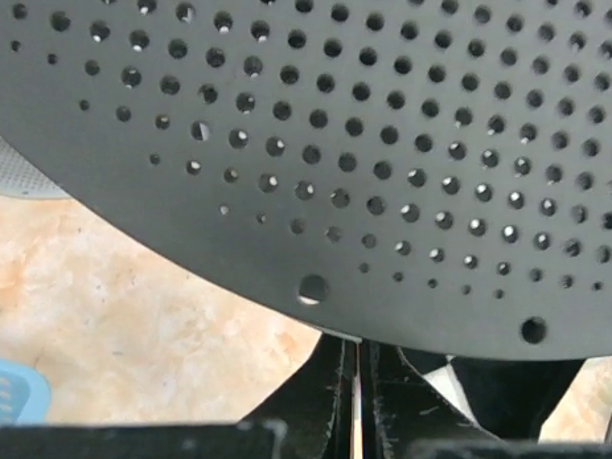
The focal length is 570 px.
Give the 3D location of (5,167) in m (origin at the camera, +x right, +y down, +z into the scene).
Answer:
(-0.237, -0.049, 0.478)

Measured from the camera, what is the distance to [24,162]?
1.594ft

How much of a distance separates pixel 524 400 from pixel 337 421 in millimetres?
352

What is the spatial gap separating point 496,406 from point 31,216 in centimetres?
37.7

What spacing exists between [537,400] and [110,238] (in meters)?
0.347

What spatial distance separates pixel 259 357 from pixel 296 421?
37.3cm

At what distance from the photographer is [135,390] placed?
40.0 cm

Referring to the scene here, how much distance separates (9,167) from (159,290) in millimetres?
158

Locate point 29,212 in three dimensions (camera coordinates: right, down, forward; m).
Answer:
(-0.212, -0.013, 0.463)

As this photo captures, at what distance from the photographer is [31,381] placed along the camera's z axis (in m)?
0.303

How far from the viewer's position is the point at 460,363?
0.399 metres

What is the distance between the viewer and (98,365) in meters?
0.404

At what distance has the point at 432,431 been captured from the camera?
0.074 m

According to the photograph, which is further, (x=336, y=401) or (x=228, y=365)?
(x=228, y=365)

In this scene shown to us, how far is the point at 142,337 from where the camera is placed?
0.425 m

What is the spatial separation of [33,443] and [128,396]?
391mm

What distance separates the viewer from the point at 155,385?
406mm

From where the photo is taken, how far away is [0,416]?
0.339 metres

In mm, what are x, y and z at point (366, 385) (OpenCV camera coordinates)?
(10, 26, 95)
